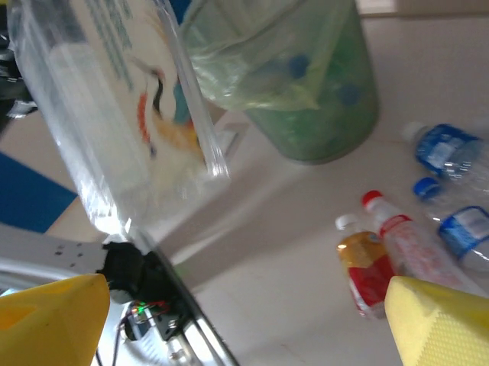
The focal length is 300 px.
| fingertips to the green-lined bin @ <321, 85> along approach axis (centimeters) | 34 |
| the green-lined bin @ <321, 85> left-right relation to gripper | right |
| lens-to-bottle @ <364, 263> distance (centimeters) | 35 |
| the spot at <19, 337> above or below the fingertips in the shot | below |
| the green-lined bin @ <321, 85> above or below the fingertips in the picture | above |
